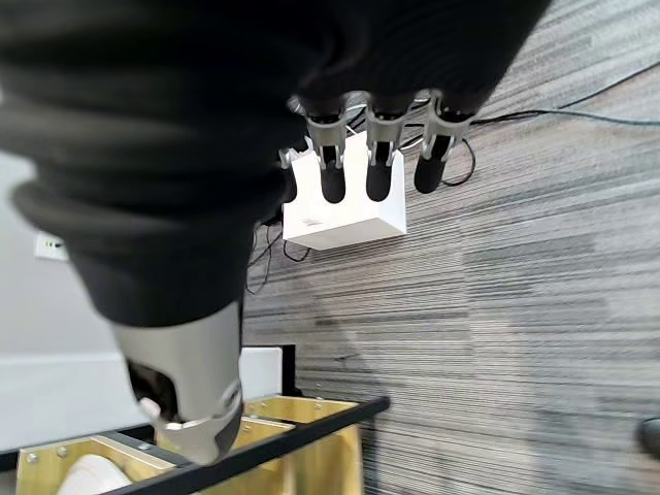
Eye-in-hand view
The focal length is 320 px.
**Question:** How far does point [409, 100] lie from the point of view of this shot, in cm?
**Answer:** 10.7 centimetres

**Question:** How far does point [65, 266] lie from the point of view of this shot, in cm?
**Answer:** 91.1 centimetres

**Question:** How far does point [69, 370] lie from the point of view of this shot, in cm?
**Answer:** 46.8 centimetres

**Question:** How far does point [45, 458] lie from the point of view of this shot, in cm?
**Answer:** 39.9 centimetres

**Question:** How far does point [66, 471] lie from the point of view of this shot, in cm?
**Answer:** 40.0 centimetres

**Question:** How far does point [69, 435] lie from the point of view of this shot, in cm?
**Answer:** 44.3 centimetres

